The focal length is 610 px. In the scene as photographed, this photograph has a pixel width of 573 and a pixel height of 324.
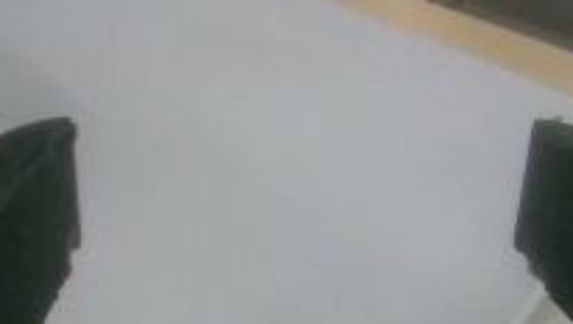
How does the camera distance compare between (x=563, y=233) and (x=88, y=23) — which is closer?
(x=563, y=233)

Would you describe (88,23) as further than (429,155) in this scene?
Yes

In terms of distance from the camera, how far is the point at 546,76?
47.3 centimetres

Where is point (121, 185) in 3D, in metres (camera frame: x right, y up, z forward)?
(-0.095, -0.013, 0.345)

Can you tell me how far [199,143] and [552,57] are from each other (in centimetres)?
30.4

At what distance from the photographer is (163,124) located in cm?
39.0

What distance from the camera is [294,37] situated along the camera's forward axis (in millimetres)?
480

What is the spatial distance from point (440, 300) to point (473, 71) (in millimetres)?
210

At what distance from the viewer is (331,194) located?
34.4 cm

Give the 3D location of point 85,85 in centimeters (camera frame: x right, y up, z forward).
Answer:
(-14.4, 5.5, 42.2)

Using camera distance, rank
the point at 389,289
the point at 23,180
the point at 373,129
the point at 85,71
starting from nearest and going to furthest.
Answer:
1. the point at 23,180
2. the point at 389,289
3. the point at 373,129
4. the point at 85,71

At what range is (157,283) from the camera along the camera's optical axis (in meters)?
0.294

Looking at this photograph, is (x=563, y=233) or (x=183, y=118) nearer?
(x=563, y=233)

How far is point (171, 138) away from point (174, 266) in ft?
0.337

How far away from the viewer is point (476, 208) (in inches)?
13.33

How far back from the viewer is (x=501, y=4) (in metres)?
2.019

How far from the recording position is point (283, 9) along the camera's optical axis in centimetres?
51.6

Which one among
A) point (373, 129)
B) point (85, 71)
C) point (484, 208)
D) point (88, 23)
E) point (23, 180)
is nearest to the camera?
point (23, 180)

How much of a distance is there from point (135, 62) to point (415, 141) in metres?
0.212

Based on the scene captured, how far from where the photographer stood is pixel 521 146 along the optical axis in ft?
1.246

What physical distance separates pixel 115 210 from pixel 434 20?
34.7 centimetres

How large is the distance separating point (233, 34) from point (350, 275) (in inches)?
9.81

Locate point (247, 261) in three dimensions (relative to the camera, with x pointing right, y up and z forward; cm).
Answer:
(-2.0, -4.9, 30.7)
